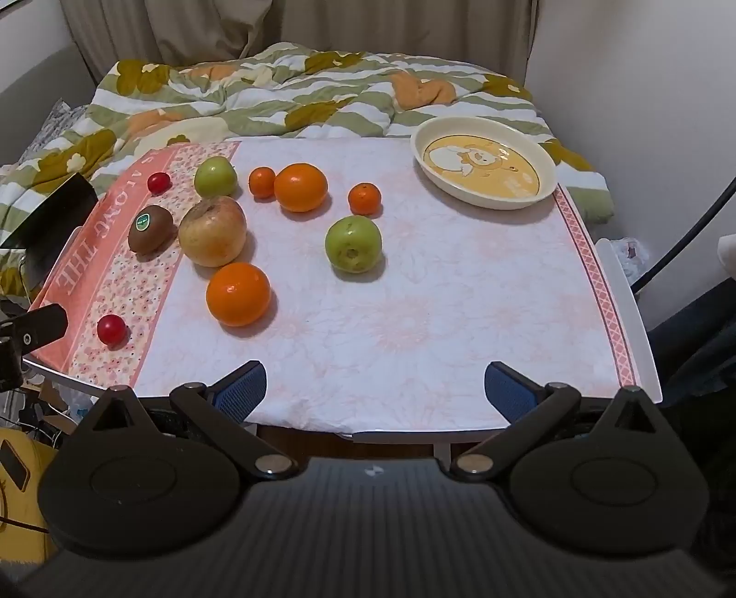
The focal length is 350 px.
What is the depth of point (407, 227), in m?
0.372
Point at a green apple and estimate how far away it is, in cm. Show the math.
Position in the image: (353, 244)
Opposite edges: (324, 244), (382, 244)
Size in the image = 382 − 324 = 58 px
Physical size ≈ 5.2 cm
Distance = focal length × physical size / size in the image = 350 × 5.2 / 58 = 31.4 cm
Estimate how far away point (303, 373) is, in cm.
27.4
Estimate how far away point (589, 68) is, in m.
0.774
